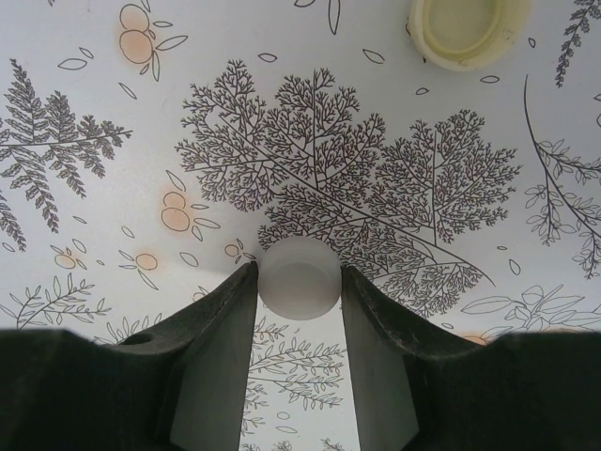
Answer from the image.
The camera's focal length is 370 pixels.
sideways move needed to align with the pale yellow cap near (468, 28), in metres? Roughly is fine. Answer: Probably 0.05 metres to the right.
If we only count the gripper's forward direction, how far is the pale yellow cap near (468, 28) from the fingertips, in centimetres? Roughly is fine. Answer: Something like 4 centimetres.
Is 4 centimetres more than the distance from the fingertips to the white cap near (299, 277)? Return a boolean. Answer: True
